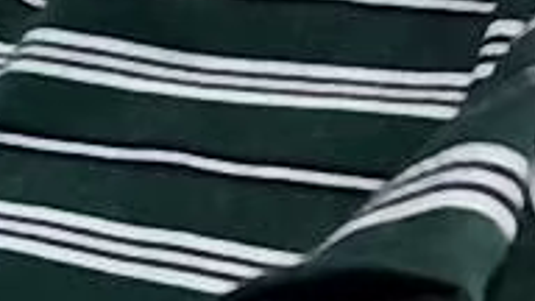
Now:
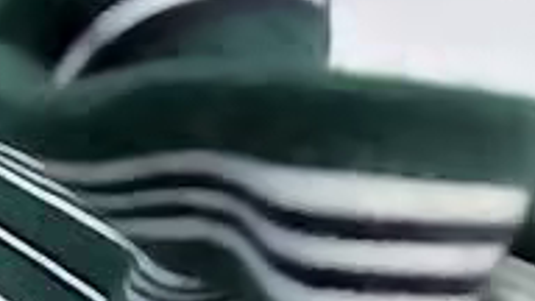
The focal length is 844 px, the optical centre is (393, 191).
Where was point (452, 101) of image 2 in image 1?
moved
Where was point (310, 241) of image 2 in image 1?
moved
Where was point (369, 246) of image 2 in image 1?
moved
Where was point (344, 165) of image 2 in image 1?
moved
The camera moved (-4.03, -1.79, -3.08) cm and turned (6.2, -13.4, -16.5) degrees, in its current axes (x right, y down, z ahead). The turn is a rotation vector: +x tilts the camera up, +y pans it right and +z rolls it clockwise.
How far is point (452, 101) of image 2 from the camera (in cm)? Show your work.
In image 1: it moved, so can't triangulate
Depth by eye ≈ 6.0 cm
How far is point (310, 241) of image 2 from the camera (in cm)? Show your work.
In image 1: it moved, so can't triangulate
Depth by eye ≈ 6.3 cm
